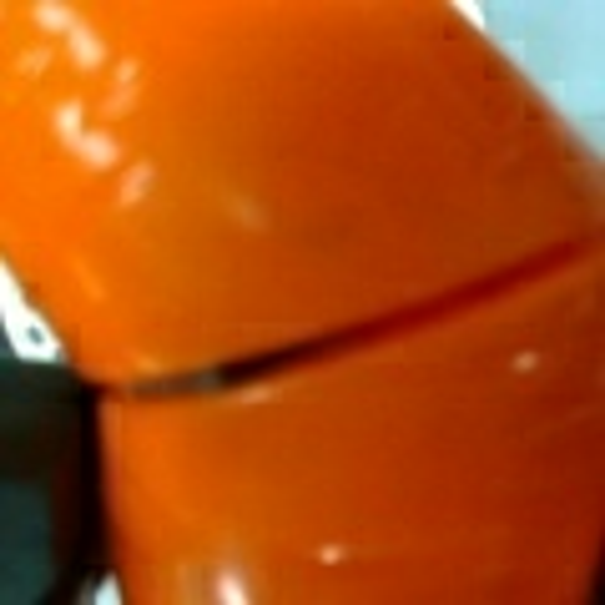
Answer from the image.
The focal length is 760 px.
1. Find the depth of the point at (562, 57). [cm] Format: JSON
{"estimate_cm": 27.0}
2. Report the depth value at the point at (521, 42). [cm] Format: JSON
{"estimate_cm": 26.9}
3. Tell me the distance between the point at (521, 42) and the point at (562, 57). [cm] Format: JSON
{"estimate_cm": 1.5}
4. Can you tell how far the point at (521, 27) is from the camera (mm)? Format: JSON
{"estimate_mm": 267}
